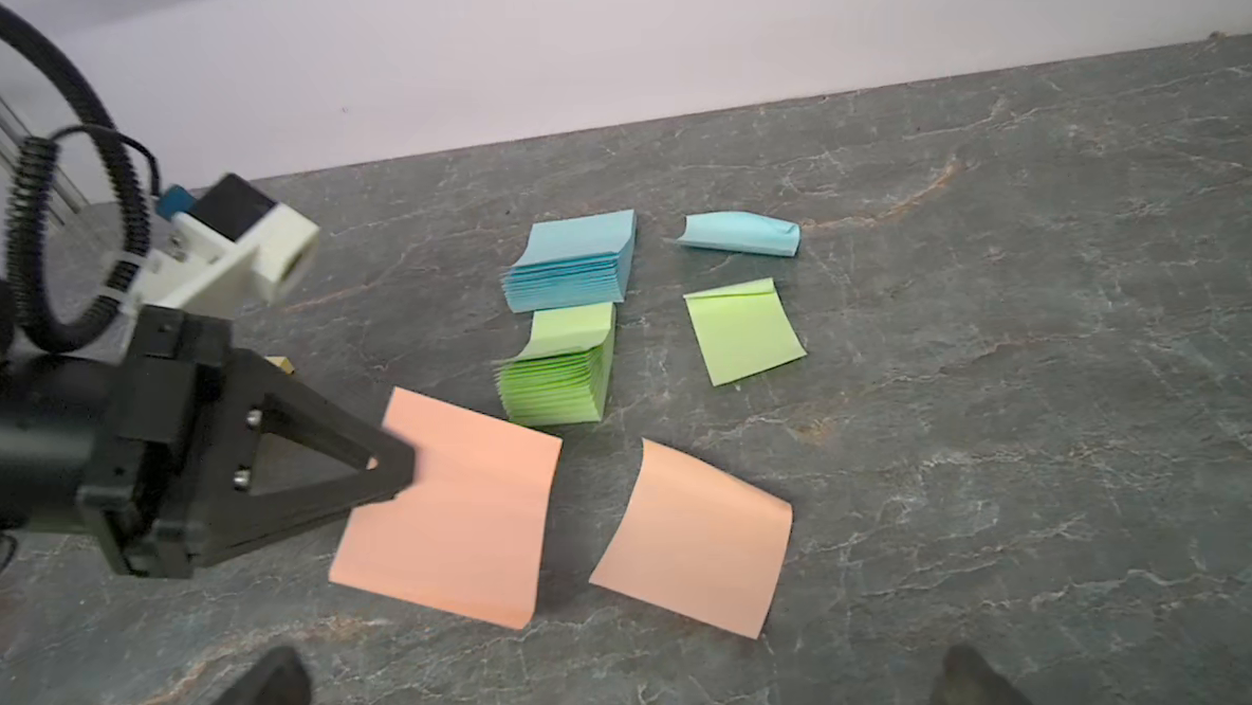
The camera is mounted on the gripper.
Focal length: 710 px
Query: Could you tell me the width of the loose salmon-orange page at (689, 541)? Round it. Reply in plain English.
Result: Around 0.07 m, I'd say.
